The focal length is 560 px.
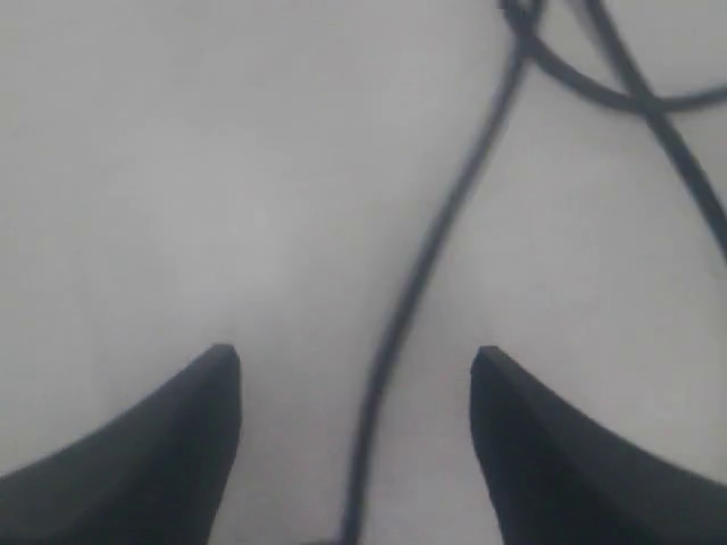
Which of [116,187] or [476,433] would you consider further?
[116,187]

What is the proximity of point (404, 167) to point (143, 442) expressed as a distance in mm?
165

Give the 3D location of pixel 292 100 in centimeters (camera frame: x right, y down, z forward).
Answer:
(-2.7, -5.8, 22.3)

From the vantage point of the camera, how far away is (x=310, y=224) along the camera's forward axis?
21.9cm

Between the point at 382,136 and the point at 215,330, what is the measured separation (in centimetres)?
10.0

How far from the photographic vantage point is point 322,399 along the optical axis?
215 millimetres

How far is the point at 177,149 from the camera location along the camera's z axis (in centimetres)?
21.8

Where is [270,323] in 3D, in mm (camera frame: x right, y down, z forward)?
(-35, 29, 215)

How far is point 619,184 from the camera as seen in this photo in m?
0.230

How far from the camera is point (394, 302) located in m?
0.219

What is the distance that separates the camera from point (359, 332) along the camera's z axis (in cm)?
21.7

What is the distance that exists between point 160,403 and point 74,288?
0.467ft

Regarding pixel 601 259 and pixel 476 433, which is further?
pixel 601 259

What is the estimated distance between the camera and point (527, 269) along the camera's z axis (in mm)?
224

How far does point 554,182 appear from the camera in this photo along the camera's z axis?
0.748ft

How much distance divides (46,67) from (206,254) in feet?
0.311

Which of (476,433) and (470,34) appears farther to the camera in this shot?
(470,34)

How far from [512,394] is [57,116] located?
0.200 metres

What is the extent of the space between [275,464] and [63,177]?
0.135 metres

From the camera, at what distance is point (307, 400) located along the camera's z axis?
214 millimetres

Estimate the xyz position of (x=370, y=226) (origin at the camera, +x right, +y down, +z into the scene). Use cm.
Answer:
(0.4, -0.8, 22.0)
